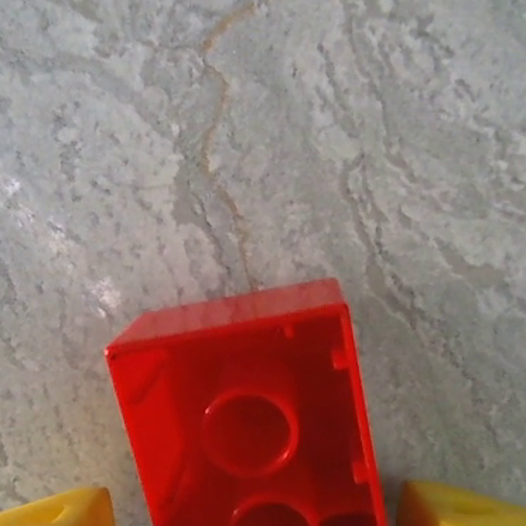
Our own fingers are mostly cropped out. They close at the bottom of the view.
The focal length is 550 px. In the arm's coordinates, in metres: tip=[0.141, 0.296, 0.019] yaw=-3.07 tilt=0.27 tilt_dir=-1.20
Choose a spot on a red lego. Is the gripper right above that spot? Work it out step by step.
Red lego: at (249, 443)
Going straight down, the gripper lands at: (257, 510)
Offset right in the picture ~ 0.000 m
Offset up in the picture ~ 0.018 m
Picture right, in the arm's axes = (cos(yaw), sin(yaw)) = (cos(-3.07), sin(-3.07)) = (-0.997, -0.072)
Picture up, in the arm's axes = (-sin(yaw), cos(yaw)) = (0.072, -0.997)
Move = offset right * picture right + offset up * picture up = 0.000 * (-0.997, -0.072) + 0.018 * (0.072, -0.997) = (0.001, -0.018) m
Target = tip + move = (0.141, 0.296) + (0.001, -0.018) = (0.142, 0.278) m
Length of the move = sqrt(0.001**2 + (-0.018)**2) = 0.018 m
Lined up (within 0.02 m)? 0.018 < 0.02, so yes
